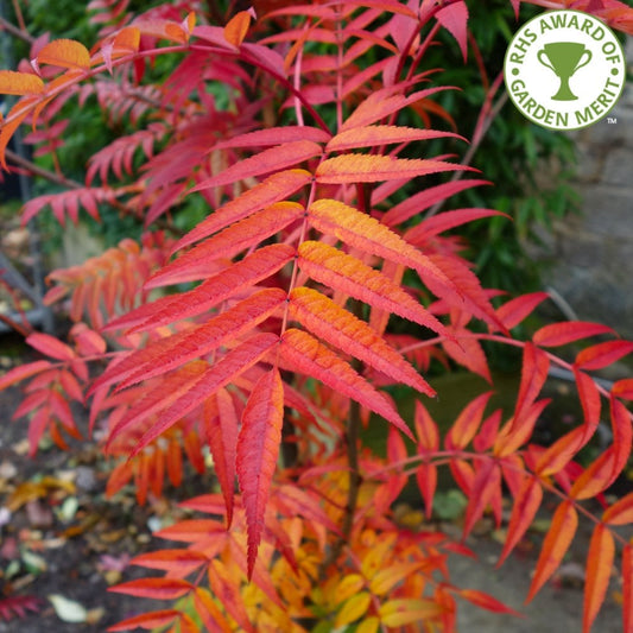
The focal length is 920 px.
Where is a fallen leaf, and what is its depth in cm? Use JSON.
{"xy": [68, 609], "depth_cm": 80.6}
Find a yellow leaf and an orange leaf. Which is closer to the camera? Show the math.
Yellow leaf: at (407, 611), depth ≈ 47.3 cm
Orange leaf: at (258, 453), depth ≈ 28.0 cm
Comparison: 28.0 < 47.3
Answer: orange leaf
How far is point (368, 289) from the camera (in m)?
0.29
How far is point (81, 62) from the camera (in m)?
0.33
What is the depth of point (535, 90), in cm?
40.9
